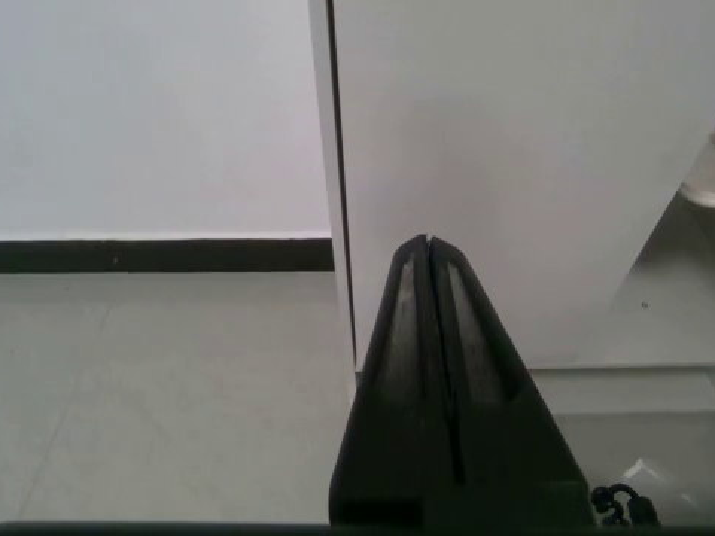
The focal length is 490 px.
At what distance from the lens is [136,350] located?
24.00 inches

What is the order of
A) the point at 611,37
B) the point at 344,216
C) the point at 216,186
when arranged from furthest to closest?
the point at 216,186, the point at 344,216, the point at 611,37

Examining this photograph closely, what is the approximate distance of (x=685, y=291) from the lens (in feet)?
1.612

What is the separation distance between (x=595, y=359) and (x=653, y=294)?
110 mm

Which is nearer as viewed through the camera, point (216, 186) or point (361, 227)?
point (361, 227)

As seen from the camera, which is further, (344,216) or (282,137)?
(282,137)

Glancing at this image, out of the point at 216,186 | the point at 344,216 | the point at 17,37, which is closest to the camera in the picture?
the point at 344,216

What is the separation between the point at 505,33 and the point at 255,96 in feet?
1.077

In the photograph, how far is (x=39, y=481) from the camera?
0.519 metres

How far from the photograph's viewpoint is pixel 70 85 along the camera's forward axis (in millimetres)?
498

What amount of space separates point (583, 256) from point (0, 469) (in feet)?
2.015

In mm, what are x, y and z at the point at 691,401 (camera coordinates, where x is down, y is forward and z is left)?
(160, 549, -401)

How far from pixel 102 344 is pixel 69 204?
17.5cm

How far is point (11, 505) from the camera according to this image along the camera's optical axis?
19.92 inches

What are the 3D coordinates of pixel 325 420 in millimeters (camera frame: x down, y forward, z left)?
(172, 547, 36)

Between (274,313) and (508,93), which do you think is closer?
(508,93)

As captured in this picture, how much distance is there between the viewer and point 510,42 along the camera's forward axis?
226 millimetres

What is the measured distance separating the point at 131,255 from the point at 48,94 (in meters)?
0.211

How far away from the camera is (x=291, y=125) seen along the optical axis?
515 millimetres

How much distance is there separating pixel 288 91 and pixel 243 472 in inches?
15.61

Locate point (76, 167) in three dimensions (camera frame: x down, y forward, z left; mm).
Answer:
(-113, 564, 316)

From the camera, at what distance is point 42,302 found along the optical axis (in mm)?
658

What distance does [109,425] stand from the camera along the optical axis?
0.554m
